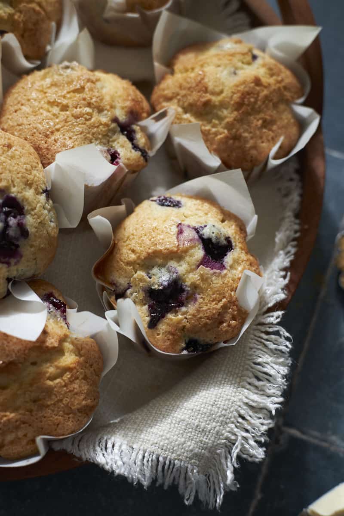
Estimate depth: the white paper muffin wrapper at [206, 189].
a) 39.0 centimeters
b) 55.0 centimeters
a

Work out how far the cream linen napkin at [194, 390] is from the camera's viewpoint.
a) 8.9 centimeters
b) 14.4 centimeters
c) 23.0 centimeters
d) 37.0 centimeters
d

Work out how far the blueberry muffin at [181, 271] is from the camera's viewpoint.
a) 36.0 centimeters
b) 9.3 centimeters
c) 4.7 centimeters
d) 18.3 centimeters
a

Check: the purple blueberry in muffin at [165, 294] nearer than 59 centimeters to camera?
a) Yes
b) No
a

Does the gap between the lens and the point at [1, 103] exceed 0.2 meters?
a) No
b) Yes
b

